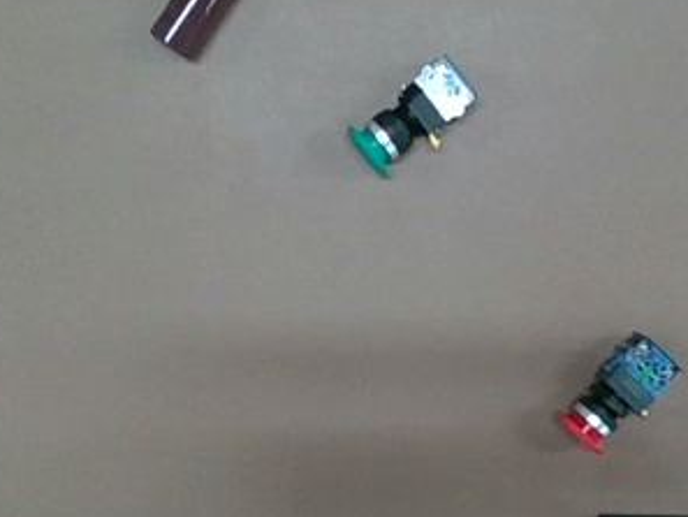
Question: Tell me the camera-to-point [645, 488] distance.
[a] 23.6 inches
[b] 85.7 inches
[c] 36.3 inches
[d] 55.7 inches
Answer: [a] 23.6 inches

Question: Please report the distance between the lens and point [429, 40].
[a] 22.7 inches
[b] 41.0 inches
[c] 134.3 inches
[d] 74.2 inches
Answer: [a] 22.7 inches

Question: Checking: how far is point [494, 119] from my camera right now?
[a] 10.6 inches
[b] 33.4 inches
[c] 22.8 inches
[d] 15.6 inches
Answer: [c] 22.8 inches

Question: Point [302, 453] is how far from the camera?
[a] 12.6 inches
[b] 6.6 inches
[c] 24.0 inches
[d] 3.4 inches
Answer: [c] 24.0 inches

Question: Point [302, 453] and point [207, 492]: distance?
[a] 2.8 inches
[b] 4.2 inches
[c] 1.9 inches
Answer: [a] 2.8 inches

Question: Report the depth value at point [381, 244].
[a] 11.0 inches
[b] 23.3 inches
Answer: [b] 23.3 inches

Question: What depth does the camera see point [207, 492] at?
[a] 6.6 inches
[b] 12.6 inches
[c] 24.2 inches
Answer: [c] 24.2 inches

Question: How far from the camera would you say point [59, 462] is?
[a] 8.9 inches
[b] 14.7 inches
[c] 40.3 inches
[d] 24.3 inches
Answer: [d] 24.3 inches

